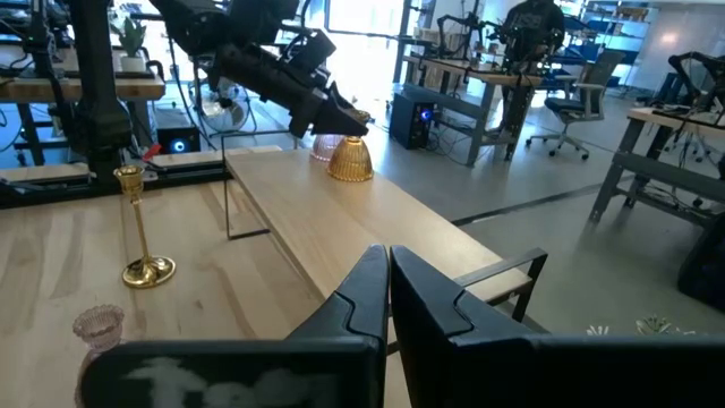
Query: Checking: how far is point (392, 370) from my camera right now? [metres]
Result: It's roughly 0.418 m from the lens.
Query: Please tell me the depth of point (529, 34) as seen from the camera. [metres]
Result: Roughly 3.202 m.
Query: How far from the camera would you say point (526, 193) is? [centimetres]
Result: It's 307.8 cm away.
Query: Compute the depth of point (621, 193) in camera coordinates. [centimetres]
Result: Roughly 266.8 cm from the viewpoint.
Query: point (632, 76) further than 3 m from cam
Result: yes
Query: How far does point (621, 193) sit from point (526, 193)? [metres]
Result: Around 0.661 m, point to point.
